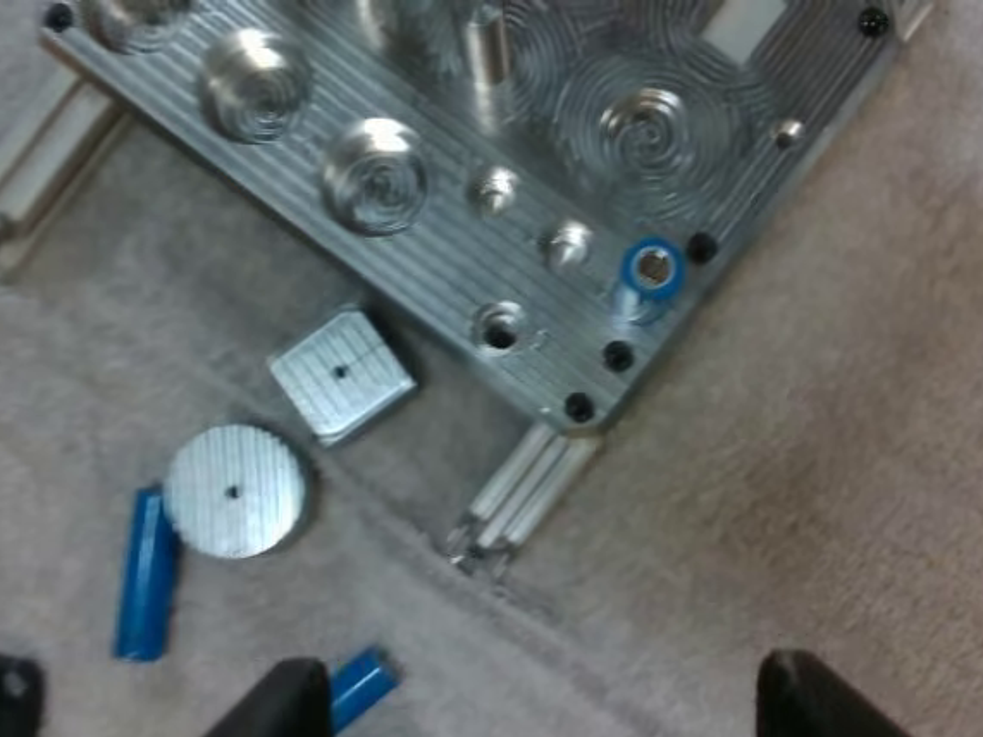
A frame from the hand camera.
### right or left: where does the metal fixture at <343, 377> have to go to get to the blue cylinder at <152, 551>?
left

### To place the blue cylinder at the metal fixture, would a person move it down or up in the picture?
up

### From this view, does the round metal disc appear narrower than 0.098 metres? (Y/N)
Y

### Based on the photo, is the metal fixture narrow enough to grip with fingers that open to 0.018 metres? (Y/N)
N

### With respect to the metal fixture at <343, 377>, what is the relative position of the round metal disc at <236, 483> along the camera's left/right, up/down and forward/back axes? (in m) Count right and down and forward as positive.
(-0.039, 0.038, 0.000)

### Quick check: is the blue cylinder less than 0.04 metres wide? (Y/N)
Y

